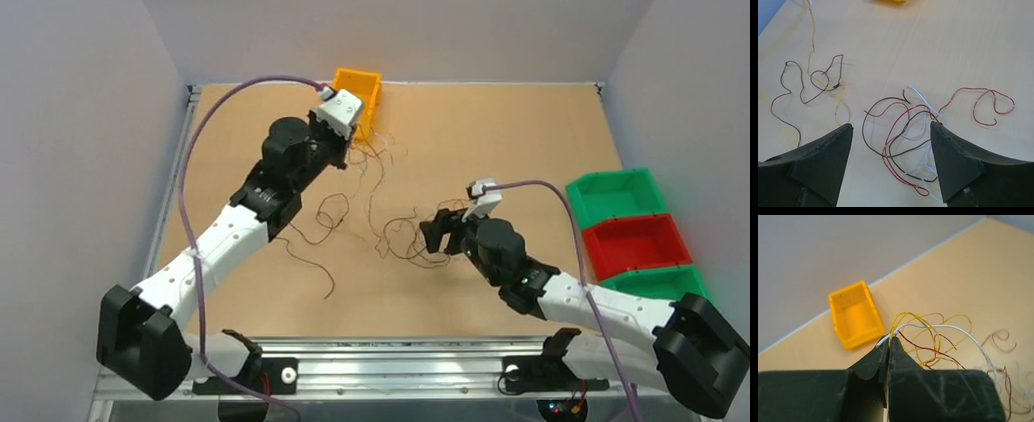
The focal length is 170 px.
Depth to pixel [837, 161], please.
112 mm or so.

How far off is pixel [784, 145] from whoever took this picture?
Pixel [784, 145] sits about 337 mm away.

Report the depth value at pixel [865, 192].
Somewhere near 256 mm.

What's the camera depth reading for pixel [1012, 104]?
The depth is 247 mm.

